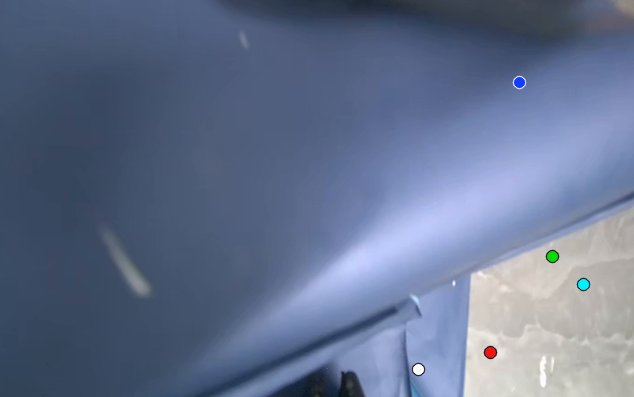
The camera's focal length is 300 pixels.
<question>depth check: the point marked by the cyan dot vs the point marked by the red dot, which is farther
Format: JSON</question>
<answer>{"value": "point marked by the cyan dot"}</answer>
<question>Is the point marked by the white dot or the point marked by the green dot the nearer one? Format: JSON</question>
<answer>{"value": "point marked by the white dot"}</answer>
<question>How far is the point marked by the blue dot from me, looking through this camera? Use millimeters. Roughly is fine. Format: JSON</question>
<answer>{"value_mm": 49}</answer>
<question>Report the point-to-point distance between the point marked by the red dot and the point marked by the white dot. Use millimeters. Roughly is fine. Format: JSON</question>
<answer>{"value_mm": 38}</answer>
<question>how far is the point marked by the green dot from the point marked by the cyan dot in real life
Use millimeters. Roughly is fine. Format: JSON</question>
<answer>{"value_mm": 23}</answer>
